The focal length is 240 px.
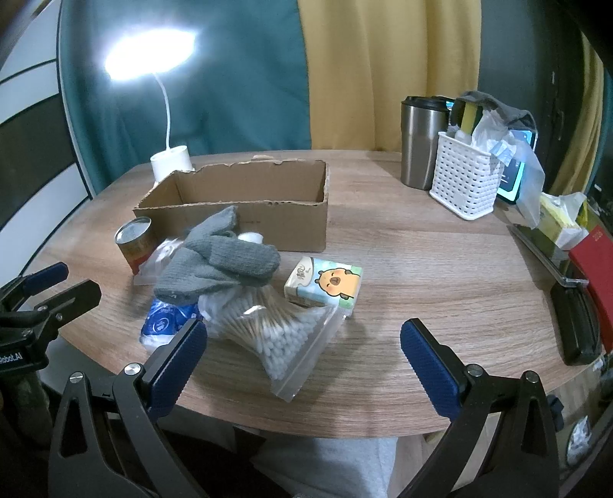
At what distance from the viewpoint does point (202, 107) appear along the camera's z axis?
0.499 m

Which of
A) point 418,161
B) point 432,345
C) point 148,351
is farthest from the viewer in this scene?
point 418,161

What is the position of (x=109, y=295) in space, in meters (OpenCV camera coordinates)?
(-0.253, 0.059, 0.232)

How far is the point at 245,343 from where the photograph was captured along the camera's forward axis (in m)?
0.168

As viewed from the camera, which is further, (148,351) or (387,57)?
(387,57)

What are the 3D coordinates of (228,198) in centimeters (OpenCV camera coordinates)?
(-11.7, -8.4, 36.3)

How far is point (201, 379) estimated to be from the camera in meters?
0.165

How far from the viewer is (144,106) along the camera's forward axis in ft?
1.579

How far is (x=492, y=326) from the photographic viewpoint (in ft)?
0.560

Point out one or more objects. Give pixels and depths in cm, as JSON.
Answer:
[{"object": "blue tissue pack", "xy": [164, 319], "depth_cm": 18.9}, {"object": "grey glove", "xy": [218, 260], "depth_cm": 18.9}, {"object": "tin can", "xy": [135, 241], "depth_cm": 22.0}, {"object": "cartoon tissue pack", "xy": [323, 284], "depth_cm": 20.5}, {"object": "wooden table", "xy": [421, 276], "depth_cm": 23.2}, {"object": "steel tumbler", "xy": [421, 141], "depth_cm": 32.2}]

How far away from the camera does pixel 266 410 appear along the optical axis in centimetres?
14.7

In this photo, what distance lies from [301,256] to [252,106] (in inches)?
17.48

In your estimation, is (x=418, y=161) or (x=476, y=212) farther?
(x=418, y=161)

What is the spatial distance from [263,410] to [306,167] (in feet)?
0.975

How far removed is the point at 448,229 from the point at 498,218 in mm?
131

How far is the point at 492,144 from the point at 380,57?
332 millimetres

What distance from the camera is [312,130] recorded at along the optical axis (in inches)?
21.01

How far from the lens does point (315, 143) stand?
22.05 inches
